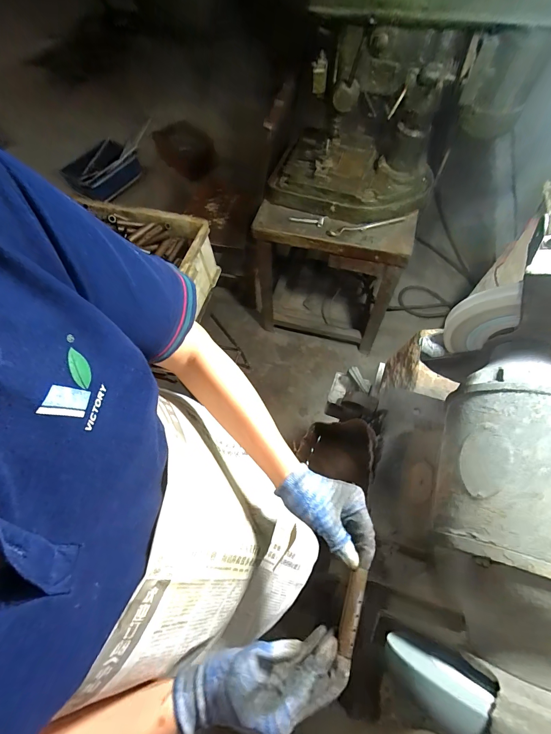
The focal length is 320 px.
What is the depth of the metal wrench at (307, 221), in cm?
105.7
